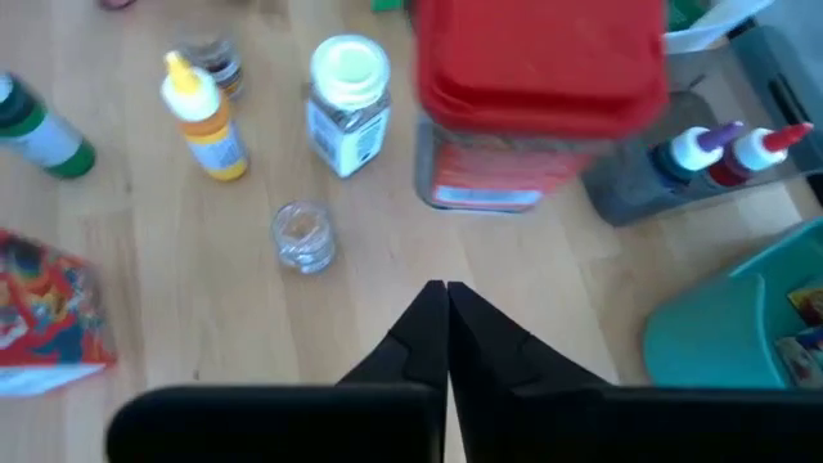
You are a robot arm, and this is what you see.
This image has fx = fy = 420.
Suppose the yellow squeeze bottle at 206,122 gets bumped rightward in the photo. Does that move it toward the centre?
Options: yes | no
yes
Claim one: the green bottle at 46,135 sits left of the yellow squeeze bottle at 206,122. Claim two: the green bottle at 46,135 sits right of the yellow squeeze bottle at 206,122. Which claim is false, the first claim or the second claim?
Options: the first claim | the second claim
the second claim
